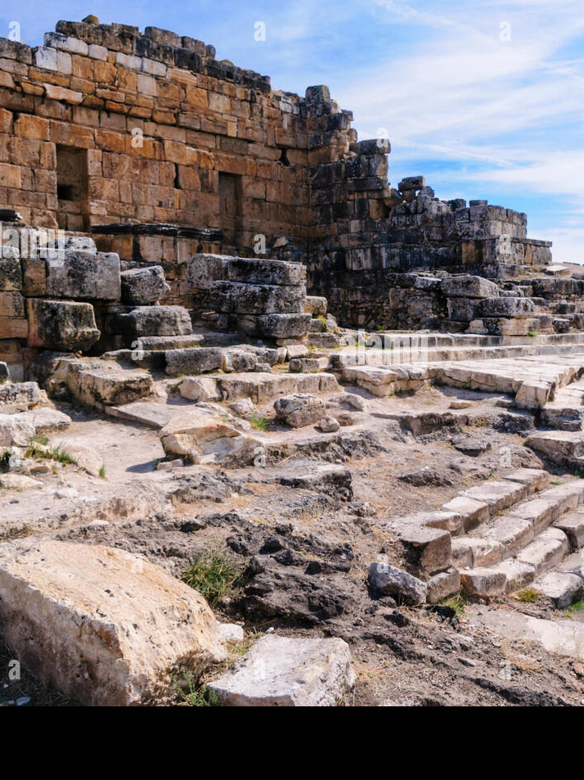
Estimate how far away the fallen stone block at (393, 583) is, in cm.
386.3
